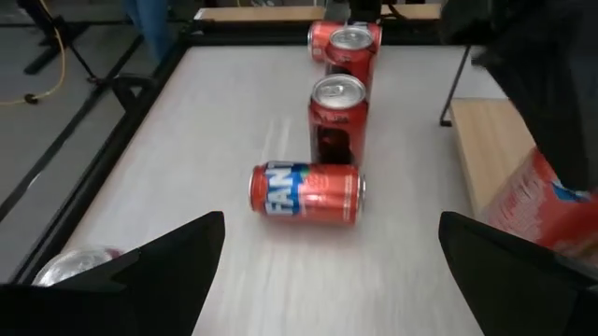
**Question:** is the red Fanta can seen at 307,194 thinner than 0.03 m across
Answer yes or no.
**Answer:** No

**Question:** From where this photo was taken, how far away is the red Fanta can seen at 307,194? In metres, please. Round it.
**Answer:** Around 0.31 m.

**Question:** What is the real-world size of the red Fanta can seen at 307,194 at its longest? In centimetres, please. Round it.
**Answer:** That's around 12 cm.

